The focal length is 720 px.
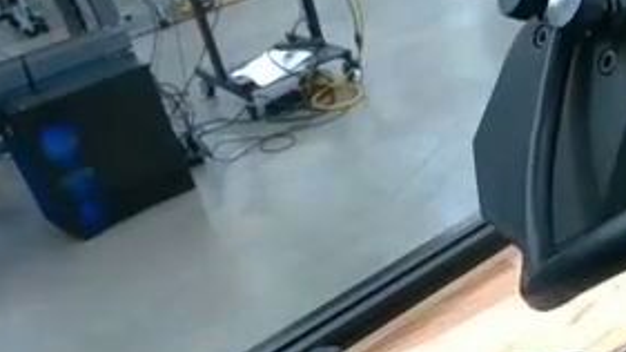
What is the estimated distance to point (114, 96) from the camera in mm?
2655

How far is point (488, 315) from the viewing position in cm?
44.2

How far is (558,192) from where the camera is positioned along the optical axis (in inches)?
6.21

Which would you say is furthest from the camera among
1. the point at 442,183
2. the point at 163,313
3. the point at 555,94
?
the point at 442,183

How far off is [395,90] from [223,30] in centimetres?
137.6

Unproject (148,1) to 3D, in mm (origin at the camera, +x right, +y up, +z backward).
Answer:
(-866, 938, -4280)

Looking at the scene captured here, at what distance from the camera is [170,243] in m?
2.582

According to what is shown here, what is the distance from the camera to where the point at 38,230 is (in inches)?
115.96

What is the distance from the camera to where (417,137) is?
2862mm

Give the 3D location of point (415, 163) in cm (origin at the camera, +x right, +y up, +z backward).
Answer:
(38.1, 4.4, -265.8)

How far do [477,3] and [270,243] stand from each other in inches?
93.77

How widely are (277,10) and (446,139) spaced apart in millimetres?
1988

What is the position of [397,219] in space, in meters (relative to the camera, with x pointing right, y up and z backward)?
(0.280, -0.143, -2.354)

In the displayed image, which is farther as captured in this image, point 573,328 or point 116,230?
point 116,230

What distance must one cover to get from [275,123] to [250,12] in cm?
144.7

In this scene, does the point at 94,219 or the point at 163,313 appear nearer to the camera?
the point at 163,313

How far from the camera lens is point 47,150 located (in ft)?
8.470

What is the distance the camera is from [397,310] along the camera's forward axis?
1.528 feet

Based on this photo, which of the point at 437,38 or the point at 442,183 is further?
the point at 437,38

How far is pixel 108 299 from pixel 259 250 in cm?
48.6

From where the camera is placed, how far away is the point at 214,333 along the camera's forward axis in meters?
2.061

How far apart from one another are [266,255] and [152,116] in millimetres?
730

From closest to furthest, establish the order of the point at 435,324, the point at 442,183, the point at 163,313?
the point at 435,324
the point at 163,313
the point at 442,183
